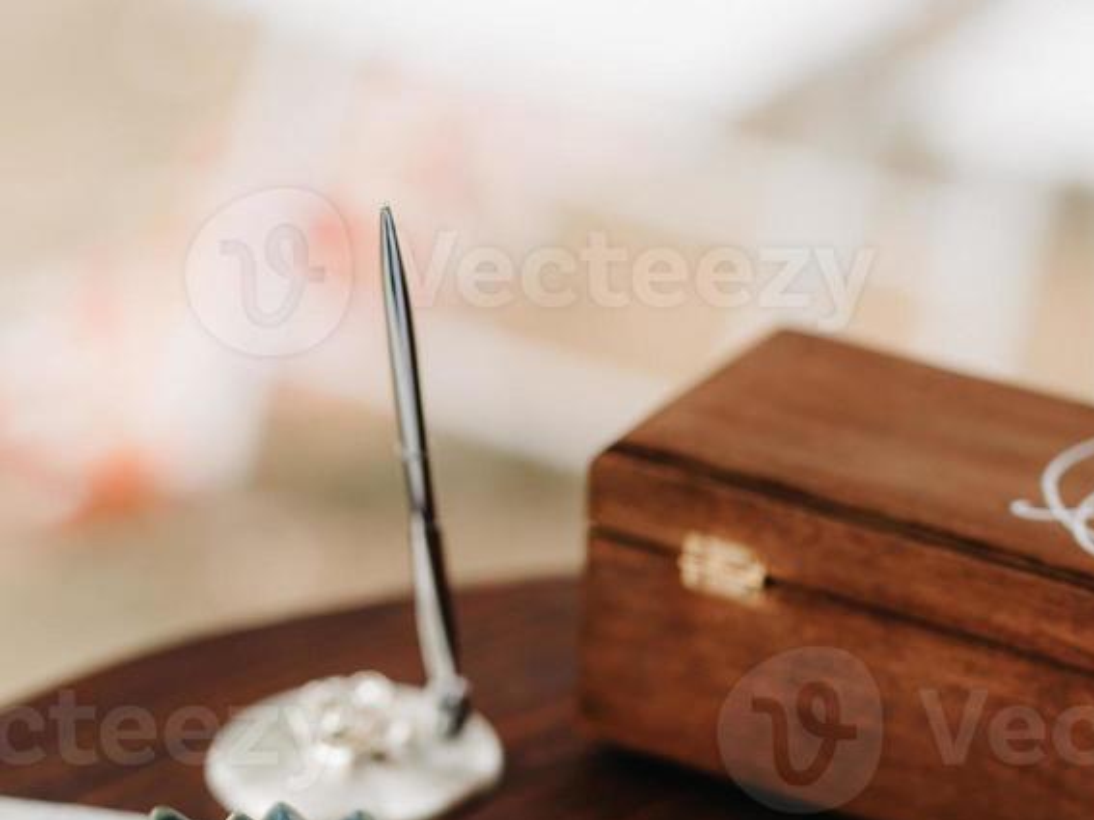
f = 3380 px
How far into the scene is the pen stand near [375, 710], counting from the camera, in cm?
89.4 centimetres
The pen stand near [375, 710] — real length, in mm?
160 millimetres
